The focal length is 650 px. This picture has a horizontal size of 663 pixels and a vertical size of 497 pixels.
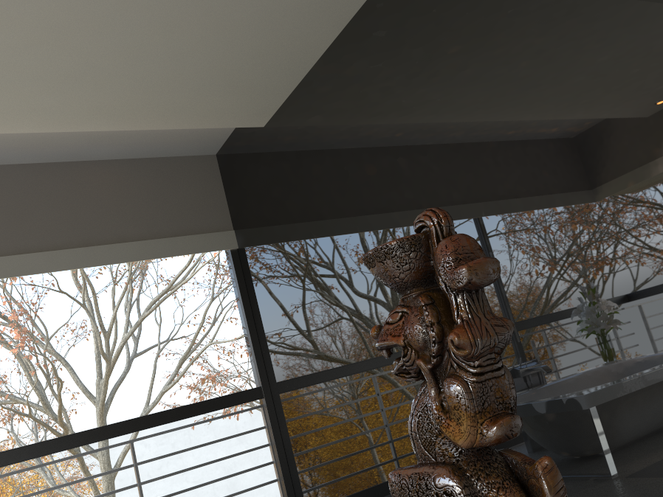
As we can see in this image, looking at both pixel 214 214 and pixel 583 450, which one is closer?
pixel 583 450

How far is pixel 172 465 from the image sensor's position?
6.26 m

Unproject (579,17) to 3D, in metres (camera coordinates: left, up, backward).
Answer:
(-0.88, 0.82, -2.29)

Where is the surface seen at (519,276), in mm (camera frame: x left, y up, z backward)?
(-775, -114, -2683)

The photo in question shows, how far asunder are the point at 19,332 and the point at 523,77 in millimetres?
12663

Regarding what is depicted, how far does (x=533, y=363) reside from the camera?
2674mm

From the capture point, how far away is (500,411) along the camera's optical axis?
0.54 metres

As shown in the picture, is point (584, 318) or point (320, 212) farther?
point (320, 212)

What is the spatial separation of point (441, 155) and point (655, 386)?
135 centimetres

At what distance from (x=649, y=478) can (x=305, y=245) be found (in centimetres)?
251

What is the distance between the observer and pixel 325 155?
154 inches

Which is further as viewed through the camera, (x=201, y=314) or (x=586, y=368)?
(x=201, y=314)

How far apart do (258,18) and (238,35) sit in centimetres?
16

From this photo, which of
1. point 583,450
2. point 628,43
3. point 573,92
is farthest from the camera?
point 583,450

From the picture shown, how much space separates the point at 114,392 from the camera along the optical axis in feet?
57.1

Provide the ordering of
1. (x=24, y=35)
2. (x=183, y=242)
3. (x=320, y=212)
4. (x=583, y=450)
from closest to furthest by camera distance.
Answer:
(x=583, y=450) → (x=24, y=35) → (x=320, y=212) → (x=183, y=242)

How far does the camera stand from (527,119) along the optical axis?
2.55 metres

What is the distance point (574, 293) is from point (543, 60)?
890 millimetres

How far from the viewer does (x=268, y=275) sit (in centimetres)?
482

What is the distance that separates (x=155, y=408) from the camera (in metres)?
6.34

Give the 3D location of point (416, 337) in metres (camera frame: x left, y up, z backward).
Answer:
(-0.07, -0.08, -0.57)

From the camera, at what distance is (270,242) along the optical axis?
4718 millimetres

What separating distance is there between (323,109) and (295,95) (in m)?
0.36
